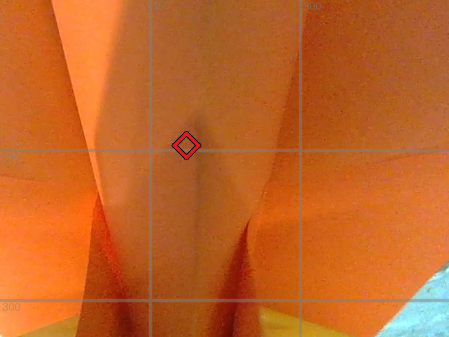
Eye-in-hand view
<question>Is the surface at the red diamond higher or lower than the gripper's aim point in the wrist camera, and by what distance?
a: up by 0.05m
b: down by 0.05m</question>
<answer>a</answer>
